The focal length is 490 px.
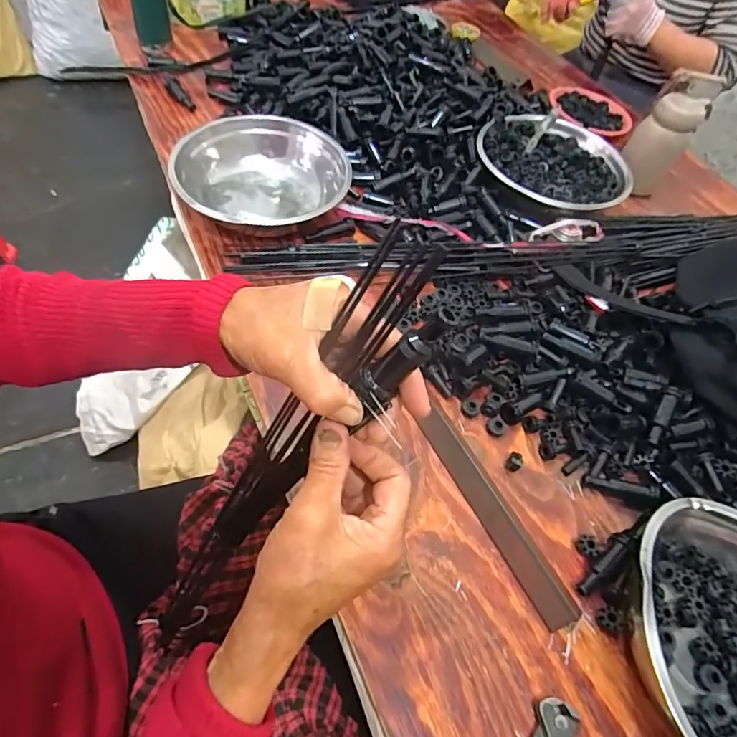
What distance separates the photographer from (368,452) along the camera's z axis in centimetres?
31.3

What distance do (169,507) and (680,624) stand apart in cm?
53.8

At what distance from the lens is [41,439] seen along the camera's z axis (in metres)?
1.230

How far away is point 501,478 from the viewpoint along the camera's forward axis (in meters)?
0.491

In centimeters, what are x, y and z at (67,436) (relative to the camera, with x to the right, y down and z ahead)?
(-77.3, 17.4, 123.9)

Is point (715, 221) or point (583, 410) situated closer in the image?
point (583, 410)

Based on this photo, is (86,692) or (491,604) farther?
(491,604)

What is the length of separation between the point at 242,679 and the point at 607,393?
0.437 metres

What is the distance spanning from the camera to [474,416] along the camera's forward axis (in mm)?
523

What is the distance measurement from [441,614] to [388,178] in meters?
0.567

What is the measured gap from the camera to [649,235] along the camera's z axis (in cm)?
74.6

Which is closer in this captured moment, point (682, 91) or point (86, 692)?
point (86, 692)

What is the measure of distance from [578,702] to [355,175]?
25.89 inches

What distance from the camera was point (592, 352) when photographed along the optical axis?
56.3 centimetres

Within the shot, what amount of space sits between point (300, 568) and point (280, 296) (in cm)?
15.4

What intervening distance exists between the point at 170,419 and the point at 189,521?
48.5 centimetres

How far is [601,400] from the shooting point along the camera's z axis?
1.742 ft

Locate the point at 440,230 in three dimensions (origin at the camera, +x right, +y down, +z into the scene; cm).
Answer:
(9.5, -18.5, 65.8)

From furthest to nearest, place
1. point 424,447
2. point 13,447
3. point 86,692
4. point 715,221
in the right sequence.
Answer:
point 13,447 → point 715,221 → point 424,447 → point 86,692

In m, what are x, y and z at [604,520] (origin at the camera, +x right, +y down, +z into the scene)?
(0.224, 0.145, 0.484)

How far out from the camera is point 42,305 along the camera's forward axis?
32.2 cm

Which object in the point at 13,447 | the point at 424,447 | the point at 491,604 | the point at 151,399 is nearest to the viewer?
the point at 491,604

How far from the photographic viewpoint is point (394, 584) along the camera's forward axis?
0.422 metres
